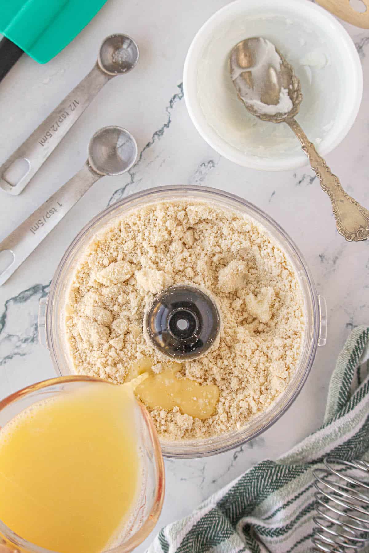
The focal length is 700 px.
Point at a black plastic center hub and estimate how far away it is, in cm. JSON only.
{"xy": [182, 322], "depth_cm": 41.1}
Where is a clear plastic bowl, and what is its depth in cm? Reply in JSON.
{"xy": [222, 201], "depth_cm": 43.1}
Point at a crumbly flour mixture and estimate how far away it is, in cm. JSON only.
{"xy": [209, 268], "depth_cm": 41.7}
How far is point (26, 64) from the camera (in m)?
0.455
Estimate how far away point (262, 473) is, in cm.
45.5
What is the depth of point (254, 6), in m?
0.429
